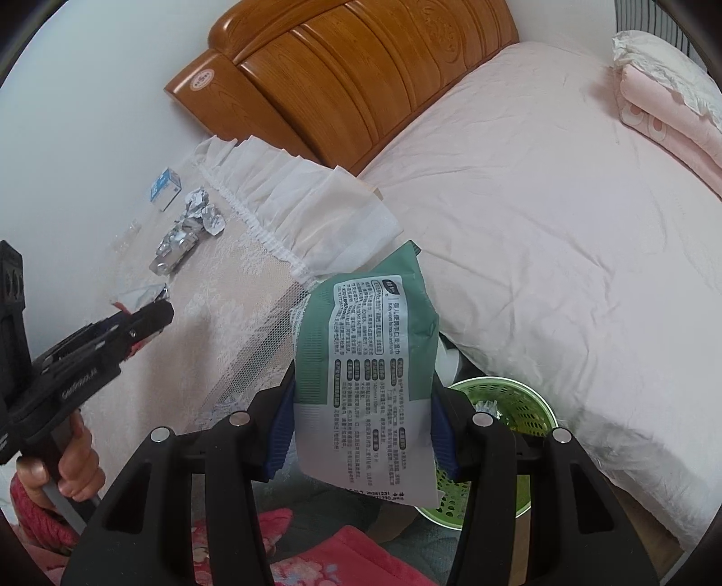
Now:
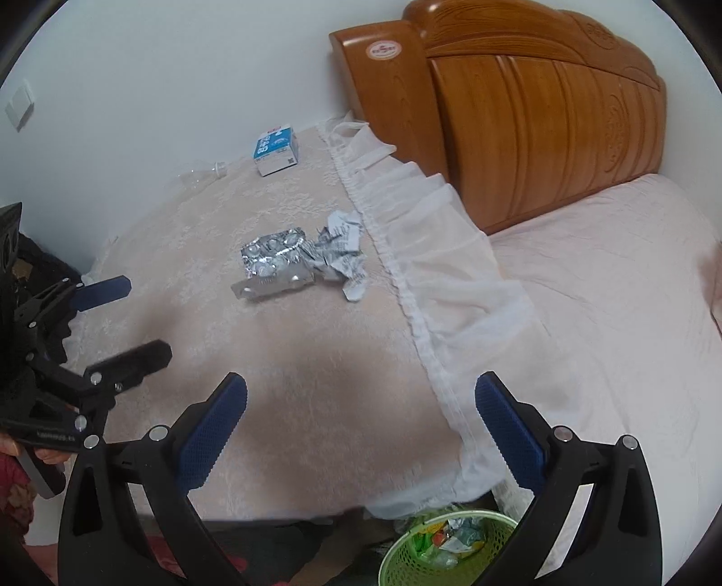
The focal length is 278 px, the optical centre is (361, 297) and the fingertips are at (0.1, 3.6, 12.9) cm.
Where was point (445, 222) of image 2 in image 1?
[266, 160]
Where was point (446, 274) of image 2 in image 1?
[271, 197]
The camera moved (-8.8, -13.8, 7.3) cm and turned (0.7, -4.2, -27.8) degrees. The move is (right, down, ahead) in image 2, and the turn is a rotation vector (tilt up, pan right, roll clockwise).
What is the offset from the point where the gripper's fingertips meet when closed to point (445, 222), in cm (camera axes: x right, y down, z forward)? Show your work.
In image 1: (266, 160)
Lens distortion: too large to triangulate
Depth ≈ 23.7 cm
Right of the camera ≈ 7.6 cm
Down from the camera ≈ -6.8 cm
From the fingertips = (right, down, depth) − fingertips = (7.6, -6.8, 23.7) − (0.1, 3.6, 12.9) = (7.5, -10.4, 10.8) cm
Between the fingers? no
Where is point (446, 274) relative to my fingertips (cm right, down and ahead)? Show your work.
In image 1: (271, 197)
Lens distortion: too large to triangulate
Depth ≈ 21.3 cm
Right of the camera ≈ 6.7 cm
Down from the camera ≈ -1.8 cm
From the fingertips = (right, down, depth) − fingertips = (6.7, -1.8, 21.3) − (0.1, 3.6, 12.9) = (6.6, -5.4, 8.4) cm
Between the fingers? no
